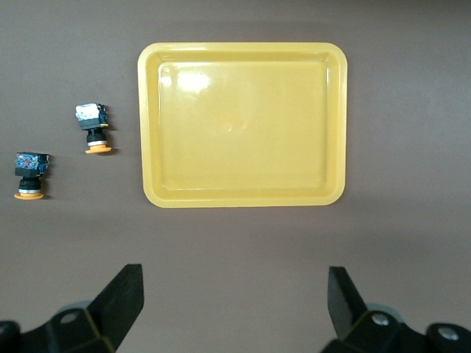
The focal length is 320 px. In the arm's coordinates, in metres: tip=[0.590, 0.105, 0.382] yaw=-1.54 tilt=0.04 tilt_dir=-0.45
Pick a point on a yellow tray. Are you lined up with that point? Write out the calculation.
Yellow tray: pixel (242, 47)
Spot straight below the gripper: (246, 176)
Offset right in the picture: about -0.004 m
Offset up in the picture: about 0.209 m
Picture right, in the arm's axes = (cos(yaw), sin(yaw)) = (cos(-1.54), sin(-1.54)) = (0.031, -1.000)
Picture up, in the arm's axes = (-sin(yaw), cos(yaw)) = (1.000, 0.031)
Move = offset right * picture right + offset up * picture up = -0.004 * (0.031, -1.000) + 0.209 * (1.000, 0.031) = (0.209, 0.010) m
New position = tip + move = (0.590, 0.105) + (0.209, 0.010) = (0.799, 0.115) m
Length of the move = sqrt(0.209^2 + 0.010^2) = 0.209 m
Lined up (within 0.02 m)? 0.209 >= 0.02, so no
